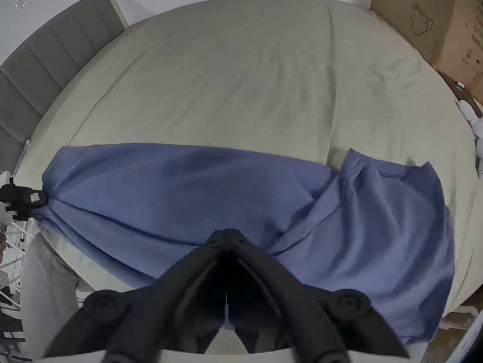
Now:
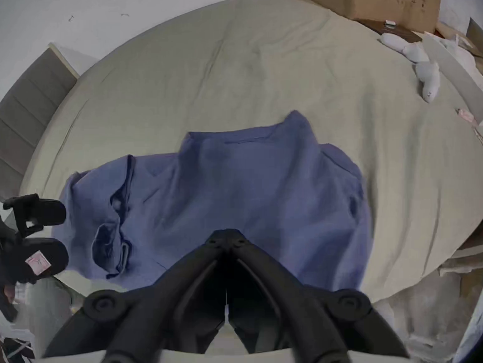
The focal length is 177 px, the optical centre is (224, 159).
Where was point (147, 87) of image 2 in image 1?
[250, 61]
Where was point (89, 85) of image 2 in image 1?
[145, 37]
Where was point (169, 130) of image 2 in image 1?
[303, 131]
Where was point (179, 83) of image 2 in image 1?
[299, 74]
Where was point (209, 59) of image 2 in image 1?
[328, 60]
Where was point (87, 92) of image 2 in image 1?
[144, 44]
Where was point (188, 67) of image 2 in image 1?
[304, 58]
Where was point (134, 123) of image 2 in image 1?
[240, 101]
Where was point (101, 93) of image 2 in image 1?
[168, 48]
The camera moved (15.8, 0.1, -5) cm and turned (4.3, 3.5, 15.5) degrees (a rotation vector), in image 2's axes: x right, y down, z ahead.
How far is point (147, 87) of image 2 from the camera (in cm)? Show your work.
Same point in image 1: (250, 61)
Lens distortion: too large to triangulate
Depth ~ 36.0 cm
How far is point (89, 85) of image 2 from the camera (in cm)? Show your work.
Same point in image 1: (145, 37)
Lens distortion: too large to triangulate
Depth ~ 60.0 cm
